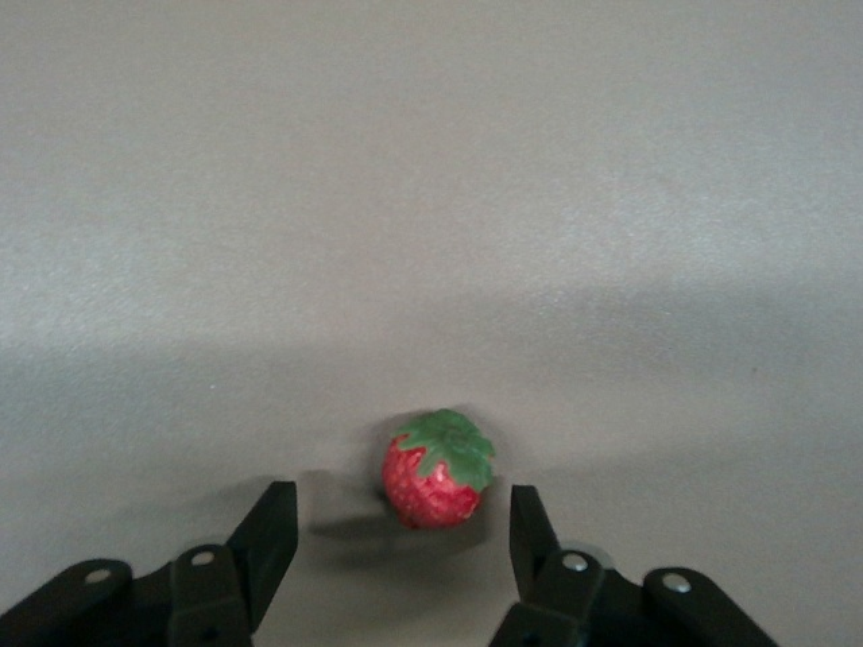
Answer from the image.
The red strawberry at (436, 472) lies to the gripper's right.
